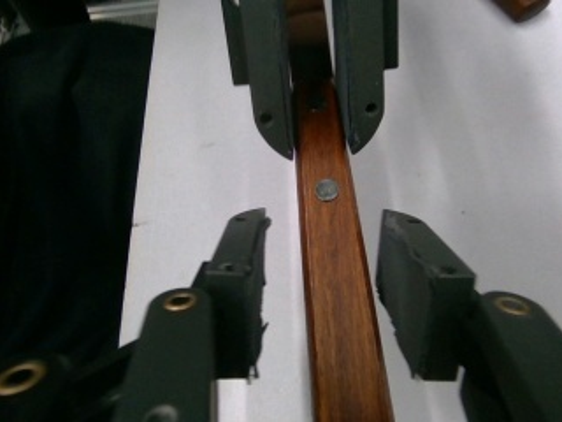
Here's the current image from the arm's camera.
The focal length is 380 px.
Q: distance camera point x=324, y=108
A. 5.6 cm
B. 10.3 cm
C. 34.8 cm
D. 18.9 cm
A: B
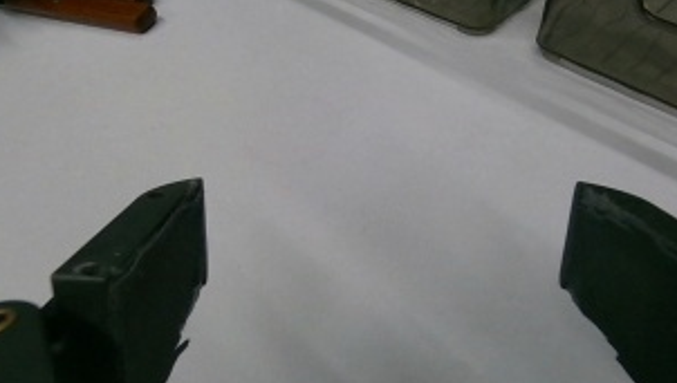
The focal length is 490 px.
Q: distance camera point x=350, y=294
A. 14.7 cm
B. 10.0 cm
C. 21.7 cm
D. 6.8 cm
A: A
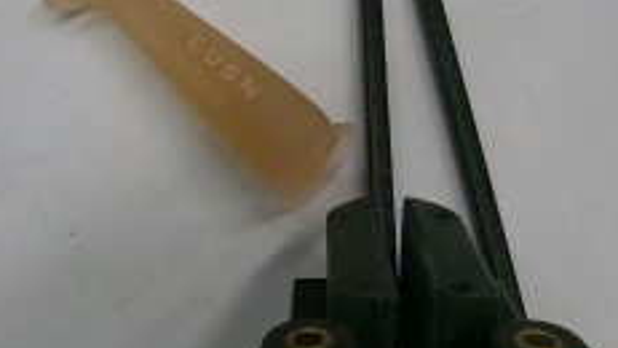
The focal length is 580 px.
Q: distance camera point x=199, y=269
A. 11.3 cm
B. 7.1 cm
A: A
